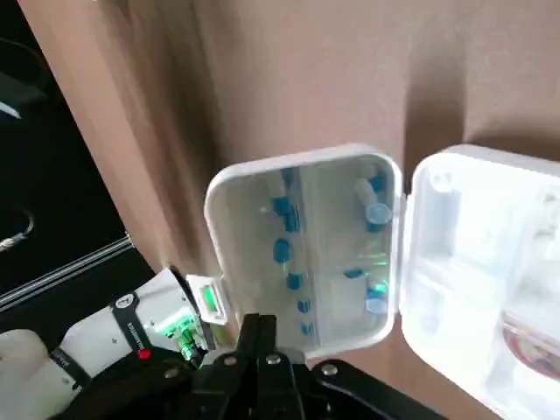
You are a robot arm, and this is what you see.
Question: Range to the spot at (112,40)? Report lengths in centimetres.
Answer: Approximately 40.2 centimetres.

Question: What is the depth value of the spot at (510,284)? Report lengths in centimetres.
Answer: About 11.6 centimetres.

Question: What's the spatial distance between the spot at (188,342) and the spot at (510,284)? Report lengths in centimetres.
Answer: Around 71.2 centimetres.

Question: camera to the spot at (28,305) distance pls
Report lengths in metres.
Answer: The camera is 1.120 metres from the spot at (28,305).

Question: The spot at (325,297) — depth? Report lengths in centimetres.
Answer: That's 16.6 centimetres.

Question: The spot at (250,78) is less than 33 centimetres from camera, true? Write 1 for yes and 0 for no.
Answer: 1

